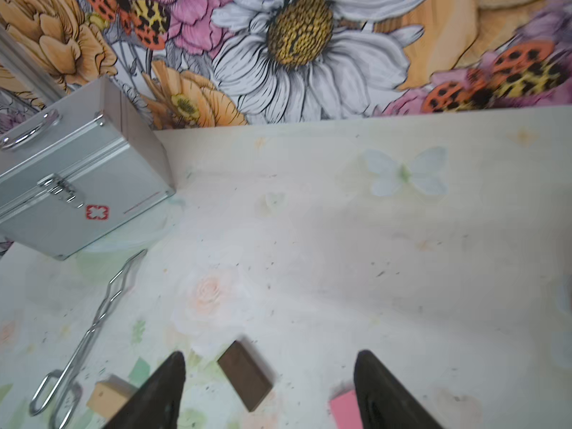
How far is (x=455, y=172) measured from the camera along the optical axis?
0.33 m

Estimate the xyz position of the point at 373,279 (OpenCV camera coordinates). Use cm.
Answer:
(9.8, 7.0, 28.0)

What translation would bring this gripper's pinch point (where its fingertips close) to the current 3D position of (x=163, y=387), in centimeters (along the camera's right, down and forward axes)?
(-3.0, -0.6, -2.3)

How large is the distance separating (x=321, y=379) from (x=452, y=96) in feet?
1.34

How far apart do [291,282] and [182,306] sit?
0.504 feet

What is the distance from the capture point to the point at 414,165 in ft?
1.14

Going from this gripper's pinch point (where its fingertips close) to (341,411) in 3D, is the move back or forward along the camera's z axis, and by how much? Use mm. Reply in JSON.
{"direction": "forward", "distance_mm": 119}

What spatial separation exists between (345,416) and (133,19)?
0.60 meters

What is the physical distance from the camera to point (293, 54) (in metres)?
0.39

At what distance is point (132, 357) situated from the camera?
0.29m

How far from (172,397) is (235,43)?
451 millimetres

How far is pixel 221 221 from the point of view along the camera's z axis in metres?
0.38

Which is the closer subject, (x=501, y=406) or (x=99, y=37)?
(x=501, y=406)

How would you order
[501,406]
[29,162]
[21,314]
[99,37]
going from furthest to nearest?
[99,37] → [21,314] → [29,162] → [501,406]

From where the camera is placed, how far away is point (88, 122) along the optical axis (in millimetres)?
314

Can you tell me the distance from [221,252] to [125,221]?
0.739 ft

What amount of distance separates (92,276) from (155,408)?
440mm

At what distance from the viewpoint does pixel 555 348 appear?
21.6cm

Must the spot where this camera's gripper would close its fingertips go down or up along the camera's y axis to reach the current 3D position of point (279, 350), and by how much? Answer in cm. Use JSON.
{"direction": "down", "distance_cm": 8.7}

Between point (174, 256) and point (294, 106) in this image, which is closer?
point (174, 256)

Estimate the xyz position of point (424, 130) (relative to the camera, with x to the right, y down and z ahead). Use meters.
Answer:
(0.202, -0.115, 0.377)

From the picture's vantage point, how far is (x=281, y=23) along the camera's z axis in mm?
360

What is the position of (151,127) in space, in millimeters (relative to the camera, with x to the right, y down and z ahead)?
(-348, -208, 606)

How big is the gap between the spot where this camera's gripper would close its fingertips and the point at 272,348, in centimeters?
19.3

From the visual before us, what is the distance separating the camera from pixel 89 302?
359 millimetres

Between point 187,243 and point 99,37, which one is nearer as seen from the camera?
point 187,243

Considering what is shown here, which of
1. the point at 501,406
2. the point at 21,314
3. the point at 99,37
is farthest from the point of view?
the point at 99,37
